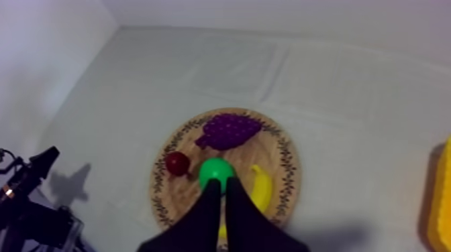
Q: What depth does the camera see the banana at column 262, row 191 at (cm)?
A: 42.0 cm
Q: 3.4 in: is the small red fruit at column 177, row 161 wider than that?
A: no
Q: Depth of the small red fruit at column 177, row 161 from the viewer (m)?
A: 0.492 m
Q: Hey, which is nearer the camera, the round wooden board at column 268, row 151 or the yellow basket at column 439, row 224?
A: the yellow basket
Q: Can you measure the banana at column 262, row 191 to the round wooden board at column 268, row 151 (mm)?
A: 92 mm
